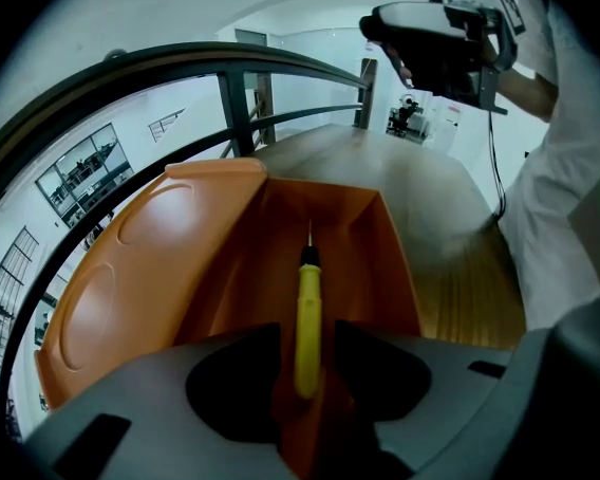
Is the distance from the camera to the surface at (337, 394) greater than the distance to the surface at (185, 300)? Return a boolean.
True
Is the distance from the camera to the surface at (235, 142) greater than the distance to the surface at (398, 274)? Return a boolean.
True
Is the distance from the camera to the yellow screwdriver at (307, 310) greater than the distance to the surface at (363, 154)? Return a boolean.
False
